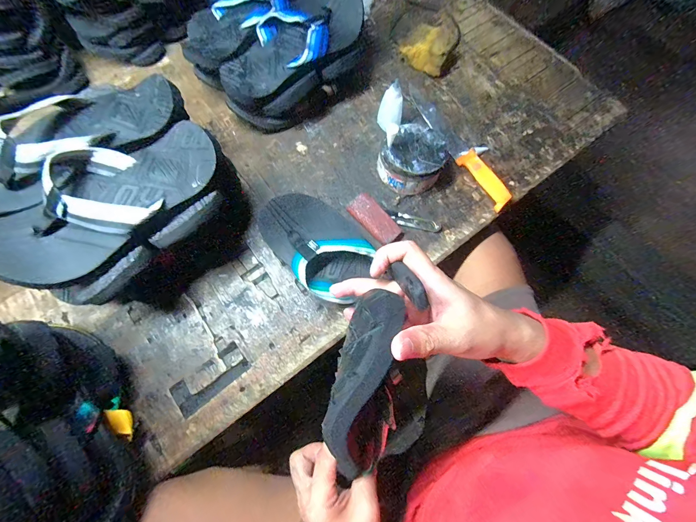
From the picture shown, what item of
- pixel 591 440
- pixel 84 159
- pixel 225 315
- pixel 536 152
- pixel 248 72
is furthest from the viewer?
pixel 536 152

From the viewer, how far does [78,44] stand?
54.3 cm

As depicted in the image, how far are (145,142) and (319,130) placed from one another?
273mm

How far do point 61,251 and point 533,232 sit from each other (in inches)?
28.02

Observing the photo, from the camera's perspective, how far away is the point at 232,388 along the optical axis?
0.406m

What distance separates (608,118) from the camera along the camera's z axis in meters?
0.563

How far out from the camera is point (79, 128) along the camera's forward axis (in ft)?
1.227

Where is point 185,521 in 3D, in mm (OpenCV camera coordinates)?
(-190, 304, 349)

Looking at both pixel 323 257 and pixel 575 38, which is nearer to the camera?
pixel 323 257

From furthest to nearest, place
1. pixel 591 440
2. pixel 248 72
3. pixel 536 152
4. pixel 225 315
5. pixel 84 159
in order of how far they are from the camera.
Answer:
pixel 536 152, pixel 248 72, pixel 225 315, pixel 84 159, pixel 591 440

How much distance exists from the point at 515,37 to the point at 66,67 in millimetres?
885

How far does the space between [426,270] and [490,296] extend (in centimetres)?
29.4

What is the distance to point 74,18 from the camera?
20.48 inches

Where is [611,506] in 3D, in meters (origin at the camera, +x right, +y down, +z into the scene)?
(0.200, 0.186, 0.227)

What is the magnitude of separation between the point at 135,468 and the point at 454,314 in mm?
407

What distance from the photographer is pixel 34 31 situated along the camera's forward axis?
0.506m

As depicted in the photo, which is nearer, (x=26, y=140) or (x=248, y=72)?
(x=26, y=140)

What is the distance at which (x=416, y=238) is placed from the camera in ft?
1.557

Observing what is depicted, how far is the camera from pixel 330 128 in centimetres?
54.4

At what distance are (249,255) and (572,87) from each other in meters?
0.670

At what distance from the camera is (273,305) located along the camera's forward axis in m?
0.440

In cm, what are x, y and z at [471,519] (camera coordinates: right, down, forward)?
(11.8, 24.7, 28.6)

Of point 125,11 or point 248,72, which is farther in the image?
point 125,11
